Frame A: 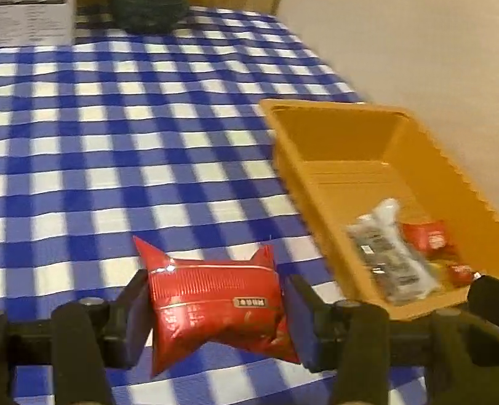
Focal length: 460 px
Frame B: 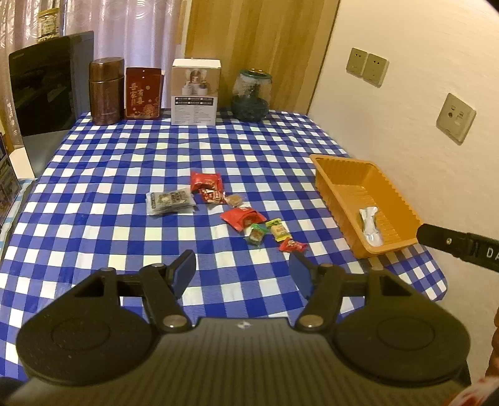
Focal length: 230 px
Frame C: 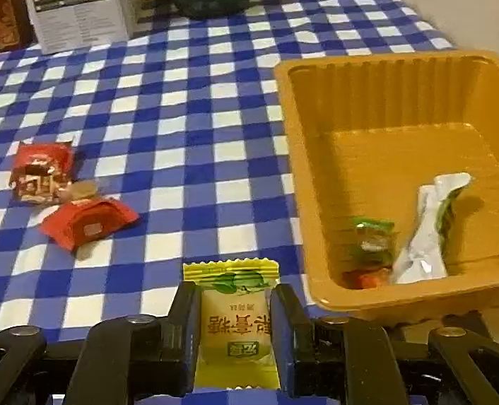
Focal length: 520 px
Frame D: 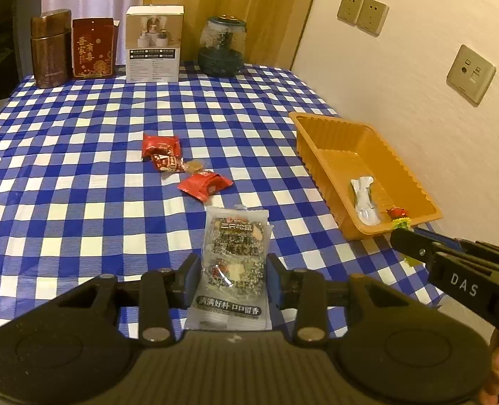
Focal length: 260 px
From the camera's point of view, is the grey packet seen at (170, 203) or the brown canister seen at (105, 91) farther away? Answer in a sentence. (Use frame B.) It's the brown canister.
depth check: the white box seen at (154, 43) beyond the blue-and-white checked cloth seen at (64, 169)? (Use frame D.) yep
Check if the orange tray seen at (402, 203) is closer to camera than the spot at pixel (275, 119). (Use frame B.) yep
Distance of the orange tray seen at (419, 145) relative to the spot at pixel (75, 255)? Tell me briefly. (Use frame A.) ~399 millimetres
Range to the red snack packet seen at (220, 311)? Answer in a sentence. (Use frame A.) It's 137 millimetres away.
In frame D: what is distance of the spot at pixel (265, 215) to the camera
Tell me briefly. Roughly 167 millimetres from the viewpoint.
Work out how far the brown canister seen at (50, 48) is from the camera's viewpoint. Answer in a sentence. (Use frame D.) It's about 411 millimetres away.
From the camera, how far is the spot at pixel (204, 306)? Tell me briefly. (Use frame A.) About 137 millimetres from the camera.
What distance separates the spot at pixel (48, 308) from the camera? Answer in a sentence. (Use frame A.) The spot at pixel (48, 308) sits about 313 millimetres away.
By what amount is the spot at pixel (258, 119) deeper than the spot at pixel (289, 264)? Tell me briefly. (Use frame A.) 165 millimetres more distance.
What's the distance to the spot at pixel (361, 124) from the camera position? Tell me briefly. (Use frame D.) Somewhere near 518 millimetres.
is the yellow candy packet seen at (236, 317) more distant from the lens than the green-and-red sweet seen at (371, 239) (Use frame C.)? nope
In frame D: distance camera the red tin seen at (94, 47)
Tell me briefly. Roughly 473 millimetres.
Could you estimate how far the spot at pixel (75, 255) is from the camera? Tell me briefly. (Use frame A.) Close to 354 millimetres.
